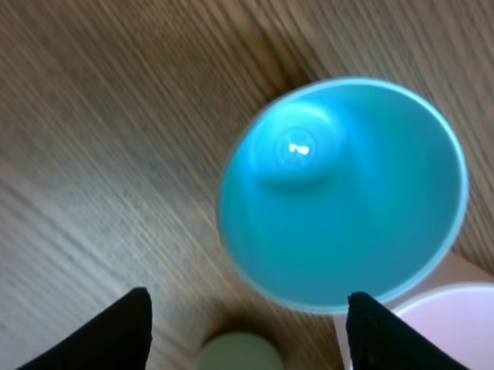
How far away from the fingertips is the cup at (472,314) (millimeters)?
about 80 mm
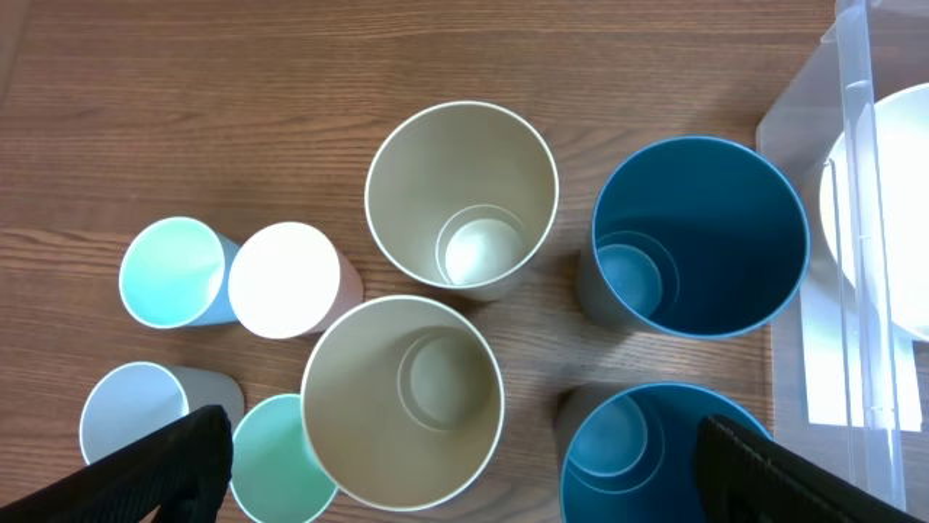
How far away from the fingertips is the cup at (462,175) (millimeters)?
about 230 mm
